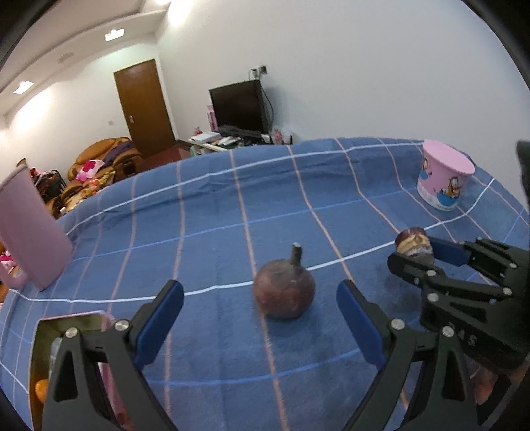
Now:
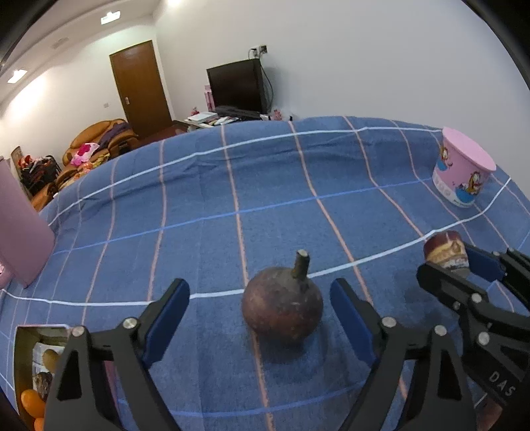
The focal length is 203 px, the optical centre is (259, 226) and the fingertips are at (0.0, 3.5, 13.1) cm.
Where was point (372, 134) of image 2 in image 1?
[360, 152]
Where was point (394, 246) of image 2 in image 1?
[377, 245]
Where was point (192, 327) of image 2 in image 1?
[213, 311]
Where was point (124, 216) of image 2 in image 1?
[144, 228]
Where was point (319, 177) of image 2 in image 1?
[314, 192]
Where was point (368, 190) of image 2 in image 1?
[356, 201]
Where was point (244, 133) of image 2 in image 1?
[249, 156]
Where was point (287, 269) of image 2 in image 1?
[286, 259]
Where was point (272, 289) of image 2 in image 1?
[274, 272]
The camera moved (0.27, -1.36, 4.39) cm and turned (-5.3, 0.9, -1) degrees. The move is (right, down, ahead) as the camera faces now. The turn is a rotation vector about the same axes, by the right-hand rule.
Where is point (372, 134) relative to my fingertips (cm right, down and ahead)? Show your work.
Same point in image 1: (360, 152)
Lens distortion: too large to triangulate
Depth ≈ 23.1 cm
Right of the camera ≈ 15.9 cm
Down from the camera ≈ -13.0 cm
From the fingertips = (right, down, depth) - fingertips = (15.9, -13.0, 23.1) - (0.0, 3.5, 13.1) = (15.9, -16.5, 10.0) cm
Would the fingertips close on that exact spot? no
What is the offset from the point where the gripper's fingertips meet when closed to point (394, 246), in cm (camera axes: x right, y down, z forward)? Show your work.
Same point in image 1: (377, 245)
Lens distortion: too large to triangulate
Depth ≈ 15.7 cm
Right of the camera ≈ 12.5 cm
Down from the camera ≈ 1.8 cm
From the fingertips = (right, down, depth) - fingertips = (12.5, 1.8, 15.7) - (0.0, 3.5, 13.1) = (12.5, -1.7, 2.6) cm
Would the fingertips close on that exact spot? no
